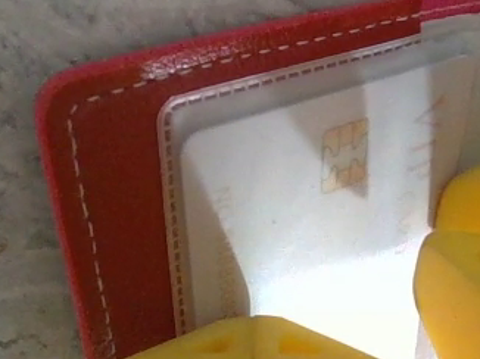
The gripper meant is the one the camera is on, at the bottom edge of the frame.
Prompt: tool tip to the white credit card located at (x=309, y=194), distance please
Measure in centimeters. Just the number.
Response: 2.8

